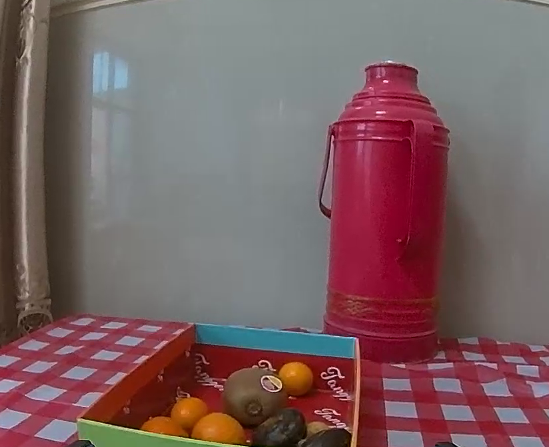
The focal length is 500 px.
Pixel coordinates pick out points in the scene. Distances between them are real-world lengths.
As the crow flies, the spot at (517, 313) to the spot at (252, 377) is 18.8 inches.
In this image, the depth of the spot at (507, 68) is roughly 26.5 inches.
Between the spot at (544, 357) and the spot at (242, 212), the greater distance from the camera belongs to the spot at (242, 212).
